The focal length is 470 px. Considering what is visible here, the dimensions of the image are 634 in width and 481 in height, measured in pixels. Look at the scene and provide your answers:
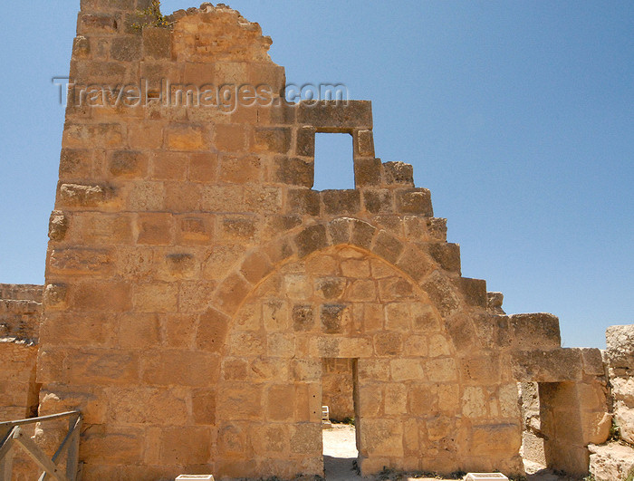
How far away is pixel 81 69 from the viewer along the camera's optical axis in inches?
194

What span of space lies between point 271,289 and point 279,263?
0.27m

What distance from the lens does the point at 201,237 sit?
463 cm

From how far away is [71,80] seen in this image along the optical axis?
193 inches

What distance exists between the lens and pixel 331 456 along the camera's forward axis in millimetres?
5836

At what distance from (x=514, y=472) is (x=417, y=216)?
2.58 m

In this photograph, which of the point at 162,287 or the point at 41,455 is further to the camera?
the point at 162,287

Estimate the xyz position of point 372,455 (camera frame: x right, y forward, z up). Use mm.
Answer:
(514, 4371, -1982)

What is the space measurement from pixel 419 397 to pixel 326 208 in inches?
80.3

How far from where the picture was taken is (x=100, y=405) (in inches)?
169

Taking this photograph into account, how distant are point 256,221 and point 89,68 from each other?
240 cm

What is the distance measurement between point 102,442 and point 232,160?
2.88m

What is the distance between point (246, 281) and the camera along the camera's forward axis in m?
4.57

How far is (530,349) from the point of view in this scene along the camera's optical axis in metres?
4.67

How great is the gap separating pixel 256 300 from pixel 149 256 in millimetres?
1112

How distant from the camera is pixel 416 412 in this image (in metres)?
4.47

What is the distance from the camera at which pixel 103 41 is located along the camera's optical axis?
5.00 m

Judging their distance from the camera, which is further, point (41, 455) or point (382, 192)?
point (382, 192)

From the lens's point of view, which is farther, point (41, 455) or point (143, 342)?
point (143, 342)

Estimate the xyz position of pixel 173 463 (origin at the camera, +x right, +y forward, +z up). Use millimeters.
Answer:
(-1281, 4223, -1987)

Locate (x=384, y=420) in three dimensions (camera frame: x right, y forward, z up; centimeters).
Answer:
(63, 443, -169)
